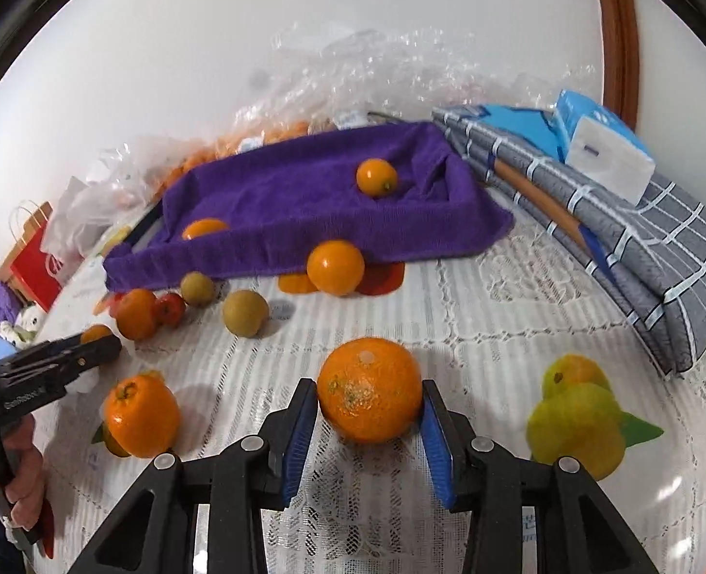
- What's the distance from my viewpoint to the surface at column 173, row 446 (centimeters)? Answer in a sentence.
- The surface at column 173, row 446 appears at a camera distance of 12.0 cm.
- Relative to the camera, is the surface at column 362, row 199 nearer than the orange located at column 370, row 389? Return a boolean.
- False
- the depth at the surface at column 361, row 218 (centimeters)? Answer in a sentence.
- The surface at column 361, row 218 sits 16.9 cm from the camera.
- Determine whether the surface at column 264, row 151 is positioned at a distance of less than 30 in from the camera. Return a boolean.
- True
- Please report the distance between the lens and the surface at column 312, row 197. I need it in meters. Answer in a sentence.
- The range from the camera to the surface at column 312, row 197 is 0.265 m.
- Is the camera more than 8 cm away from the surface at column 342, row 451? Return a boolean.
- True
